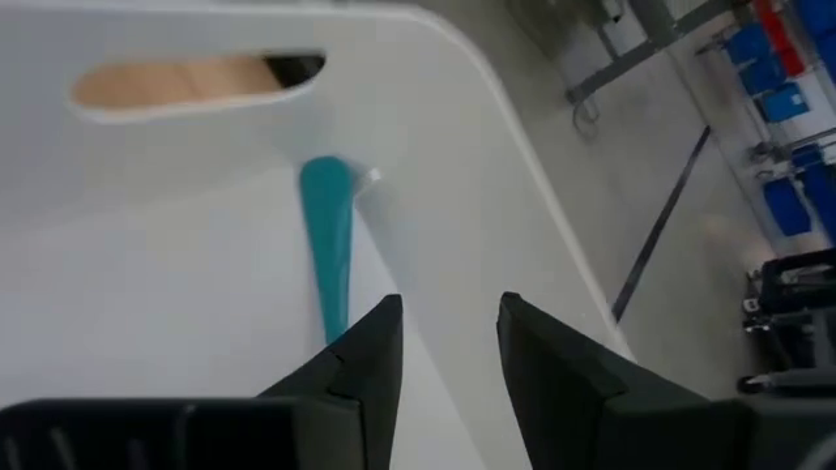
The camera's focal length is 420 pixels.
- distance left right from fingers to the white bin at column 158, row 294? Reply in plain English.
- Approximately 87 mm to the left.
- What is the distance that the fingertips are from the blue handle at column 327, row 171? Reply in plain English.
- About 82 mm.
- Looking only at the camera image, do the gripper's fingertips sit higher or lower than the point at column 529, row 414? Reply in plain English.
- The gripper's fingertips are higher in the camera image.
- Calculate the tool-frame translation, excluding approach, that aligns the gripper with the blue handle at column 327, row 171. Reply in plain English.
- Move the gripper 45 mm to the left and 22 mm up.
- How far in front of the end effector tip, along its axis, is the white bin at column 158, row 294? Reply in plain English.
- 15 mm along the approach axis.
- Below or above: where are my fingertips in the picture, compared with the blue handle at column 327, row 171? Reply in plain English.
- In the picture, the fingertips are below the blue handle at column 327, row 171.
